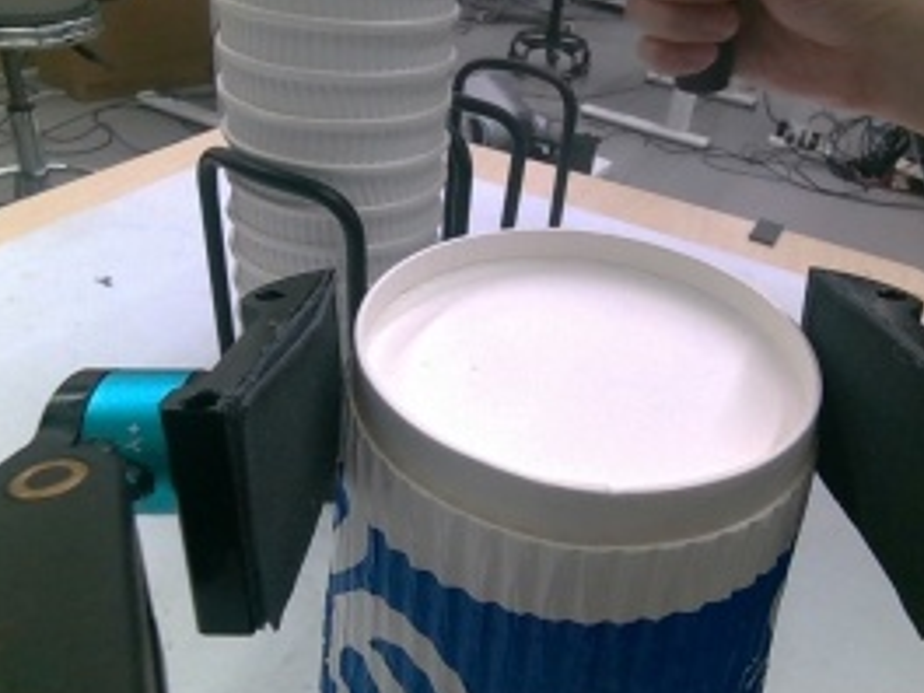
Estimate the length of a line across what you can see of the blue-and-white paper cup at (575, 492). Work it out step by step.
Real size ≈ 5.2 cm
Endpoints: (344, 470), (801, 515)
Size in pixels = sqrt((801 - 344)^2 + (515 - 470)^2) = 459 px
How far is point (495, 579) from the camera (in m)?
0.075
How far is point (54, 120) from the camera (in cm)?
214.2
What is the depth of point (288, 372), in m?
0.080
